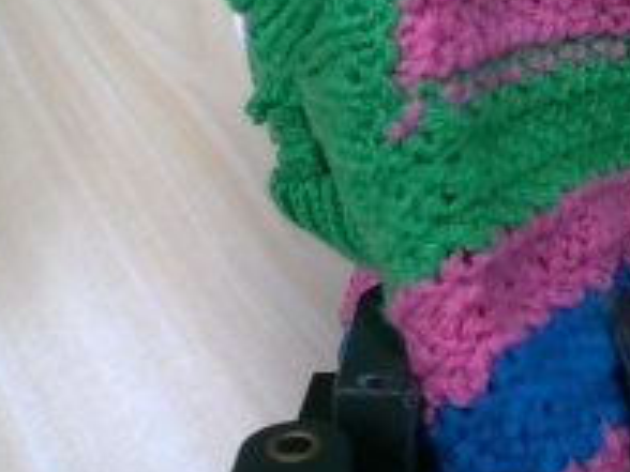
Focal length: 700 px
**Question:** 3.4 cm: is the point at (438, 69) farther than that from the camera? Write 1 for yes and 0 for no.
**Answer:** 1

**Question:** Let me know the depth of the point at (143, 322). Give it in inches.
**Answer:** 8.0 in.

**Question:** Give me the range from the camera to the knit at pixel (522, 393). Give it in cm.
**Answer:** 7.3 cm.

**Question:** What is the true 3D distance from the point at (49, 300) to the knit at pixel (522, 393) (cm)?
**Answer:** 17.1 cm.

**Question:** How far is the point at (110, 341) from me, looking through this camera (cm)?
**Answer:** 20.4 cm.

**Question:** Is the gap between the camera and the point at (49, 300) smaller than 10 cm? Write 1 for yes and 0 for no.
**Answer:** 0

